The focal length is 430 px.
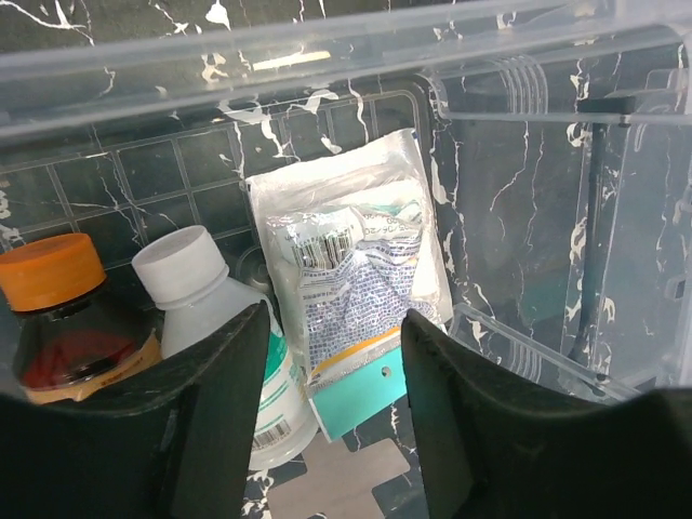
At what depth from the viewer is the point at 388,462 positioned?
0.27 meters

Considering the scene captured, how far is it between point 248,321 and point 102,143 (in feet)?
0.30

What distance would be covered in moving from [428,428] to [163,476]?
0.192 ft

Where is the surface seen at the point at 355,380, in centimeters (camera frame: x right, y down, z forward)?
(0.8, 5.3, 19.3)

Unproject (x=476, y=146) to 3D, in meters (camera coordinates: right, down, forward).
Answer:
(0.073, -0.062, 0.225)

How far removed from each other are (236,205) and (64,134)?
6.7 centimetres

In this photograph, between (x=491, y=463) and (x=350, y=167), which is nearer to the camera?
(x=491, y=463)

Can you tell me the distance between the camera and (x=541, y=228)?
26.3cm

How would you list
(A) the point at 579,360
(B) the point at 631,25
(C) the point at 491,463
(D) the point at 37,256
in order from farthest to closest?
1. (A) the point at 579,360
2. (D) the point at 37,256
3. (B) the point at 631,25
4. (C) the point at 491,463

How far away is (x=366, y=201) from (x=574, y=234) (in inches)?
6.68

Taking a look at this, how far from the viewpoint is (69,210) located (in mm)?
158

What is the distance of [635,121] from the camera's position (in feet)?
0.40

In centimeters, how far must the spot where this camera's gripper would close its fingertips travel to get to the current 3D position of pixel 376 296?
4.4

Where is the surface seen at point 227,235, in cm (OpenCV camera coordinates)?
(-4.8, -1.2, 18.5)

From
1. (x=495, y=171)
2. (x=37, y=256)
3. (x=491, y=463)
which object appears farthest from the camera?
(x=495, y=171)

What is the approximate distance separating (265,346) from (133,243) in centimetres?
7.5

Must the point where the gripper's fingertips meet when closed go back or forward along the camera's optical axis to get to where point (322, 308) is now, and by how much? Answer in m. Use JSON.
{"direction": "forward", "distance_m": 0.031}

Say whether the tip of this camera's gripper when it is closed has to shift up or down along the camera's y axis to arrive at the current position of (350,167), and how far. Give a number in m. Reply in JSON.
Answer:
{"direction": "up", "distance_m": 0.062}

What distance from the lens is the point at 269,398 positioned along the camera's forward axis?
0.17 meters

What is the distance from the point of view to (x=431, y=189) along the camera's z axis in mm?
221

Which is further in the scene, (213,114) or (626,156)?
(626,156)

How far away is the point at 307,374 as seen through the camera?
0.19m

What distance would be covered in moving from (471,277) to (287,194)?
0.422 ft

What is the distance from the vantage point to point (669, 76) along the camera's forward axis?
0.11 meters

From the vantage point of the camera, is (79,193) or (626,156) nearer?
(79,193)

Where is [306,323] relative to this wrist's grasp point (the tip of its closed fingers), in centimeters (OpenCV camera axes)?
(-1.2, 0.7, 3.1)

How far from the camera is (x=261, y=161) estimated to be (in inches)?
7.14
